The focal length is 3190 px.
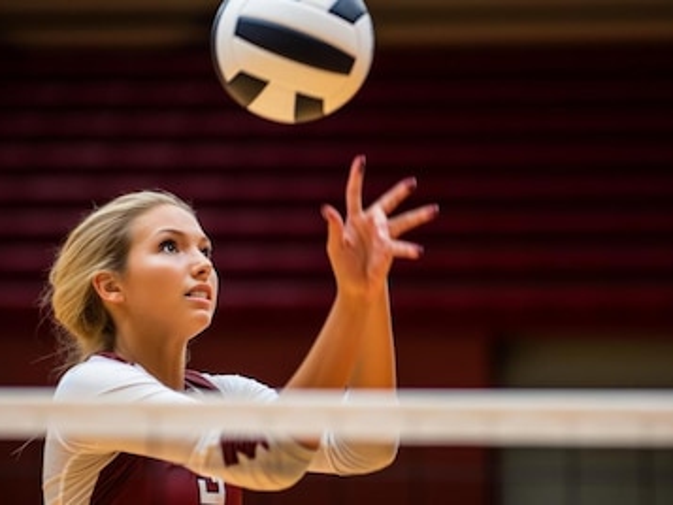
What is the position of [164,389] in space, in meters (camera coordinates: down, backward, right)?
(0.21, -4.99, -0.27)

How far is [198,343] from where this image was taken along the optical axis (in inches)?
572

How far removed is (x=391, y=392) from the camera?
4.95 m

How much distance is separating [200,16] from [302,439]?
1422 cm

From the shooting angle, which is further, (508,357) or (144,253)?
(508,357)

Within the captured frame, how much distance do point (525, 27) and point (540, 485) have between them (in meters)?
4.71

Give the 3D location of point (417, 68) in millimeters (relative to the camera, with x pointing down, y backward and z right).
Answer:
(-1005, -17439, 443)

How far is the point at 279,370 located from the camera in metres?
14.5

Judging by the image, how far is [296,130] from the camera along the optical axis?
16.6 metres

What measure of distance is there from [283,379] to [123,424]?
9940mm

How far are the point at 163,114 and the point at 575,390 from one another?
129 inches

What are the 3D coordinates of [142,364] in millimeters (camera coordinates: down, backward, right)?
(196, -5565, -339)

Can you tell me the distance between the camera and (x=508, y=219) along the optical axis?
1563cm

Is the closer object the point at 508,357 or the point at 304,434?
the point at 304,434

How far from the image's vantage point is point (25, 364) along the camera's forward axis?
1475 centimetres

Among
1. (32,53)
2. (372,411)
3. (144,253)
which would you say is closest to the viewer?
(372,411)

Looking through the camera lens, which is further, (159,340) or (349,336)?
(159,340)

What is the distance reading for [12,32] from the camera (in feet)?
62.5

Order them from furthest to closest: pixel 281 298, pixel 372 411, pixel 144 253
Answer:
1. pixel 281 298
2. pixel 144 253
3. pixel 372 411

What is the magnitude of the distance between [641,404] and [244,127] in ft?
40.3

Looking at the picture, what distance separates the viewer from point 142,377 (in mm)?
5081

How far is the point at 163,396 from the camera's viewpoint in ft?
16.1

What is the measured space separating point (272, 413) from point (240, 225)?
11265mm
